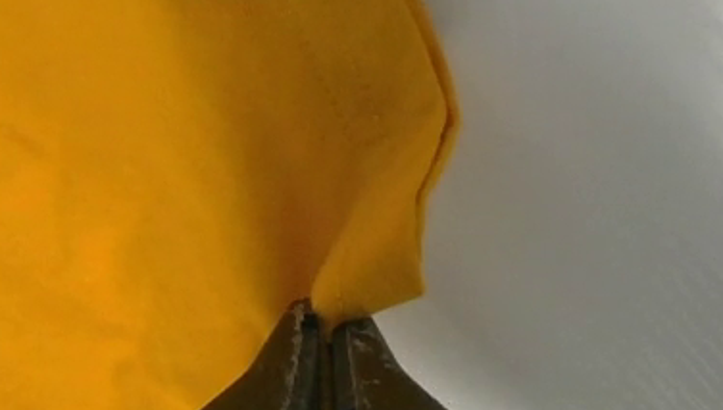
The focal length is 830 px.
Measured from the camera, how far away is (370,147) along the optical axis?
0.540 feet

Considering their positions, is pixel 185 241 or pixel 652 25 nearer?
pixel 652 25

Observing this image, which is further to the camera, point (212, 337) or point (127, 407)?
point (127, 407)

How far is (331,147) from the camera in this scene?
167mm

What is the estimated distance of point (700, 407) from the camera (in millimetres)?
171

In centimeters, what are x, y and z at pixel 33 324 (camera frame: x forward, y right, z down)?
(21.6, -8.7, 3.2)

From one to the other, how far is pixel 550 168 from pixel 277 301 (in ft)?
0.224

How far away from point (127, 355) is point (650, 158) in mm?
135

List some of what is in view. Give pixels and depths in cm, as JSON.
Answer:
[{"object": "orange hem", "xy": [383, 251], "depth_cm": 16.8}]

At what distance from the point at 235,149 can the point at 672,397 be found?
0.103 m

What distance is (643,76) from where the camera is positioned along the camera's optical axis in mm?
144

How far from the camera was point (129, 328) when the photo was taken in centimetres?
20.6

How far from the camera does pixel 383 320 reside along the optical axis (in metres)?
0.183

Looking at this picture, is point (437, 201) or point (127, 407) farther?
point (127, 407)

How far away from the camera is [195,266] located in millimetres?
189

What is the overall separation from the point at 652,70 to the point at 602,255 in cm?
3.8

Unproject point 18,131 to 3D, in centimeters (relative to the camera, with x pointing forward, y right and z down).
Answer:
(18.9, -8.0, -1.7)

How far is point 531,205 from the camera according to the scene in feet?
0.529
